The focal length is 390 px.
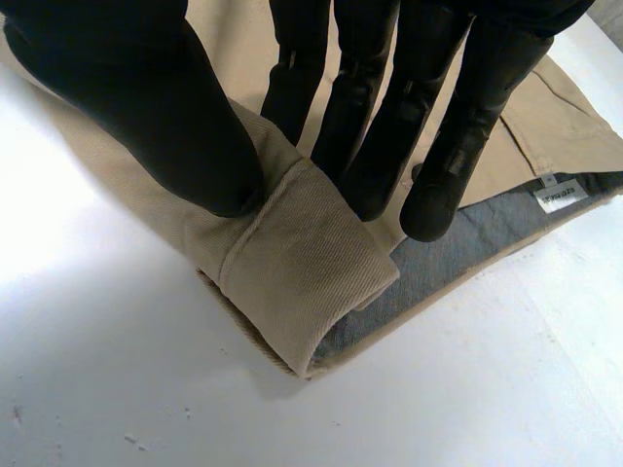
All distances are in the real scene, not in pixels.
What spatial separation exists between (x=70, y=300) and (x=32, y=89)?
0.091 meters

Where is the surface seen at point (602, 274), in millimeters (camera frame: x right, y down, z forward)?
(195, 30, 252)

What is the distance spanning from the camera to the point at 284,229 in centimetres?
11.2

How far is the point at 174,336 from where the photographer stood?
0.128 meters

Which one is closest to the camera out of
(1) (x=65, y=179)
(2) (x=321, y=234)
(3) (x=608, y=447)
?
(2) (x=321, y=234)

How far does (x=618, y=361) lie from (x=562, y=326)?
4.2 centimetres

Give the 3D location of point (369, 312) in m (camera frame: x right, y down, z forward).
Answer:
(0.026, 0.035, 0.165)

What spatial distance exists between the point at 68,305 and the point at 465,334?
0.164 meters

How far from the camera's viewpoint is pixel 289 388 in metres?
0.137

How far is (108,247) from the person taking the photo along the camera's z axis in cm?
13.4

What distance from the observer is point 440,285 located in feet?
0.613

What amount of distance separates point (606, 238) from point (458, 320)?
0.584ft

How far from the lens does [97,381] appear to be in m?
0.114

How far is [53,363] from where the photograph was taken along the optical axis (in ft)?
0.366

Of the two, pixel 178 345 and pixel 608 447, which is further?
pixel 608 447

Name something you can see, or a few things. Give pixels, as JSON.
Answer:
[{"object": "small white label", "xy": [560, 195]}]

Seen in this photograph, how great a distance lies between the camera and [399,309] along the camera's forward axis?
0.171 meters

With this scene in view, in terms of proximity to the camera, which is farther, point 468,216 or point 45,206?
point 468,216
